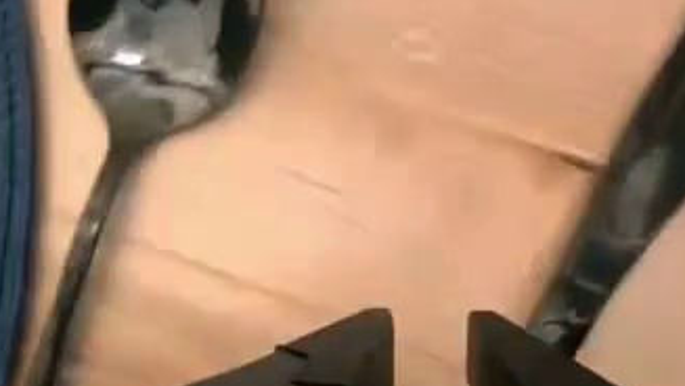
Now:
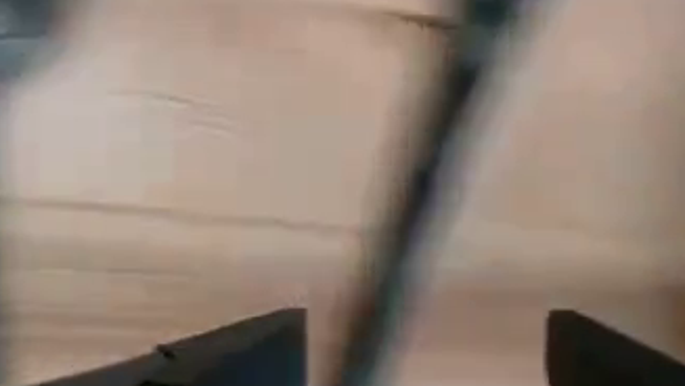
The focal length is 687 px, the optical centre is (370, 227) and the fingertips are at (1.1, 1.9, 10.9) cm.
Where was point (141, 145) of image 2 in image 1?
[278, 225]
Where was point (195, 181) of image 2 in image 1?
[321, 273]
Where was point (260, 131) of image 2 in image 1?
[398, 238]
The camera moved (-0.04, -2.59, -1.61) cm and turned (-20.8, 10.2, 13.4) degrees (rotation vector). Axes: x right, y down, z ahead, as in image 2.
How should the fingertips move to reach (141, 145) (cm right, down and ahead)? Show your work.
Match in image 1: (278, 225)
Lens distortion: small
Without the rotation = (278, 225) rotated by (20.8, -10.2, -13.4) degrees = (109, 0)
Disparity in y = 0 - 145 = -145 px
Pixels from centre = 0 - 227 = -227 px
Depth = (focal length × move down - pixels from centre × move ahead) / disparity = (687 × (-2.59) - (-227) × (-1.61)) / (-145) = (-1779.33 - 365.47) / (-145) = -2144.8 / (-145) = 14.8 cm
Right of the camera = (x - centre x) × depth / focal length = (141 - 370) × 14.8 / 687 = -4.9 cm
Down from the camera = (y - centre y) × depth / focal length = (145 - 227) × 14.8 / 687 = -1.8 cm
Offset = (right, down, depth) - fingertips = (-4.9, -1.8, 14.8) - (1.1, 1.9, 10.9) = (-6.0, -3.7, 3.9) cm
If I closed now, would that point be between the fingertips? no
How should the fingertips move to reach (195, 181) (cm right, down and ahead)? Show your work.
Match in image 1: (321, 273)
Lens distortion: small
Without the rotation = (321, 273) rotated by (20.8, -10.2, -13.4) degrees = (173, 43)
Disparity in y = 43 - 181 = -138 px
Pixels from centre = 43 - 227 = -184 px
Depth = (focal length × move down - pixels from centre × move ahead) / disparity = (687 × (-2.59) - (-184) × (-1.61)) / (-138) = (-1779.33 - 296.24) / (-138) = -2075.57 / (-138) = 15.0 cm
Right of the camera = (x - centre x) × depth / focal length = (195 - 370) × 15.0 / 687 = -3.8 cm
Down from the camera = (y - centre y) × depth / focal length = (181 - 227) × 15.0 / 687 = -1.0 cm
Offset = (right, down, depth) - fingertips = (-3.8, -1.0, 15.0) - (1.1, 1.9, 10.9) = (-4.9, -2.9, 4.1) cm
If I closed now, would that point be between the fingertips? no
